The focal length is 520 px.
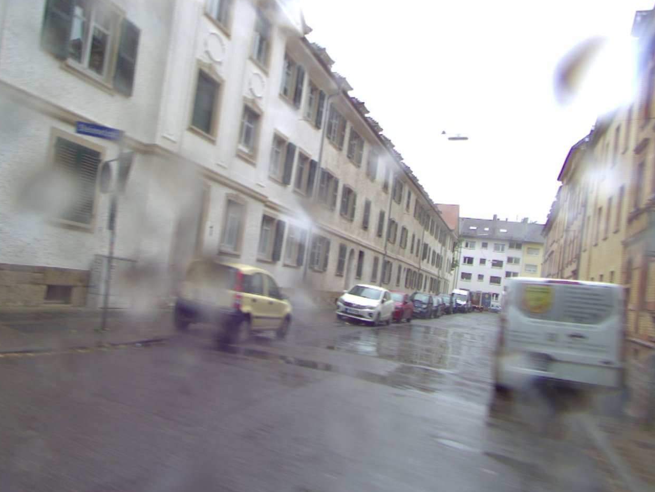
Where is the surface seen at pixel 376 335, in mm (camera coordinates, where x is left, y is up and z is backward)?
(-1840, -3310, -20318)

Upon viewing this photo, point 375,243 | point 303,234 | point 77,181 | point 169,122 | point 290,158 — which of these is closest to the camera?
point 77,181

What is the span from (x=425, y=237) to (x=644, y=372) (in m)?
39.0

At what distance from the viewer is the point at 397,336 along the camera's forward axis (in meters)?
24.9

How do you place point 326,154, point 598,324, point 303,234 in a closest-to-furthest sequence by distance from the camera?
point 598,324
point 303,234
point 326,154

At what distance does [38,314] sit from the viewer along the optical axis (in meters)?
8.53

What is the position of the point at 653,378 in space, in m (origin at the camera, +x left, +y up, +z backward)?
(-8.14, -3.23, -14.12)

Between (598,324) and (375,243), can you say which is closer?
(598,324)

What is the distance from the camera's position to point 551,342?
853 centimetres

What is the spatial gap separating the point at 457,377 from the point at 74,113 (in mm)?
8781

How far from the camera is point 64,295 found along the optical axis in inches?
405

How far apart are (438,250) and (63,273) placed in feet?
189

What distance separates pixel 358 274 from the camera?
107ft

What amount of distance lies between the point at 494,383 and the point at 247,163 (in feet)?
33.4

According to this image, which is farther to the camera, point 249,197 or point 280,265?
point 280,265

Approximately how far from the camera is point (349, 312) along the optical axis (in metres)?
20.2

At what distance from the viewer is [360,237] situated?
31224 mm

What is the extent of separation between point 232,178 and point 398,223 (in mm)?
27066

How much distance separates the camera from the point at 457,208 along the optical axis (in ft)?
243

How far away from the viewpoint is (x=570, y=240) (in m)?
42.8

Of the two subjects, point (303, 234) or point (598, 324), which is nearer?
point (598, 324)

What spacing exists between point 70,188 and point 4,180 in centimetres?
147

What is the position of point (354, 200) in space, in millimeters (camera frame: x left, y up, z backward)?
(-1393, 2403, -29216)
